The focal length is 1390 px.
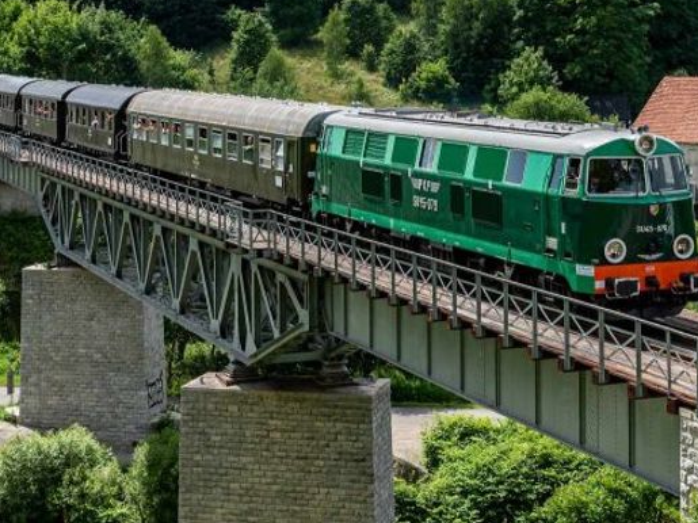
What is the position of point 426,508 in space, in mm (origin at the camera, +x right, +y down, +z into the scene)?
(2324, 7457, 42388)

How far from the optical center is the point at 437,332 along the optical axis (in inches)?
1049

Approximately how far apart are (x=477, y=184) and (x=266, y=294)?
7.67 metres

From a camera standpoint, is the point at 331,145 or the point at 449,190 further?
the point at 331,145

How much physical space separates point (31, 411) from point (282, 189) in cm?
2113

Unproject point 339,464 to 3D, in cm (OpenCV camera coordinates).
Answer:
(-23, 482, 3339)

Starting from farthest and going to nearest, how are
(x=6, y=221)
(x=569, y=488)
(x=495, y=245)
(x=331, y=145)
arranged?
(x=6, y=221), (x=569, y=488), (x=331, y=145), (x=495, y=245)

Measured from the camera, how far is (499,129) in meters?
27.4

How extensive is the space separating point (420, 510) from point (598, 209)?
2007 cm

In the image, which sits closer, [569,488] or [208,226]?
[208,226]

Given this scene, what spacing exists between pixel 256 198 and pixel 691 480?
63.6 ft

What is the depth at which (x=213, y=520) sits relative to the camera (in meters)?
34.2

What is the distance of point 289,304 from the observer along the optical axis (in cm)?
3271

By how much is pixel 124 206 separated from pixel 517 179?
1936cm

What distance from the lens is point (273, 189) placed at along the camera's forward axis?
117 feet

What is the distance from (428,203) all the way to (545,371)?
258 inches

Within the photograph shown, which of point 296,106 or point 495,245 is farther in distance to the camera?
point 296,106

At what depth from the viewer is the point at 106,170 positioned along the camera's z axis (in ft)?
150

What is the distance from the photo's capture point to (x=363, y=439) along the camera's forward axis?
1307 inches

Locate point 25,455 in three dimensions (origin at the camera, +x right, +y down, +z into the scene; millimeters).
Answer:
(-10020, 6011, 43078)

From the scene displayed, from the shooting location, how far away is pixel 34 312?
52.2m

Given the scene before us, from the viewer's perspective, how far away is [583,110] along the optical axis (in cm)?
7391

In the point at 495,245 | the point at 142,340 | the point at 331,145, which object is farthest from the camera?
the point at 142,340
